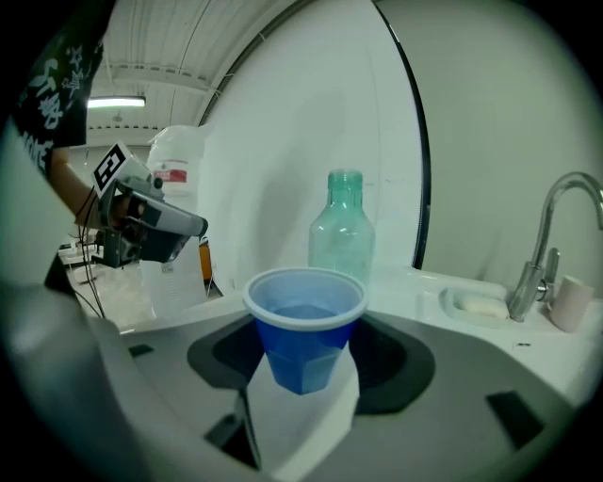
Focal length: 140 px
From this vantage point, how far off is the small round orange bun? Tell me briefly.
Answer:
No small round orange bun in view, so I can't say.
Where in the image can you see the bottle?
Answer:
<340, 239>
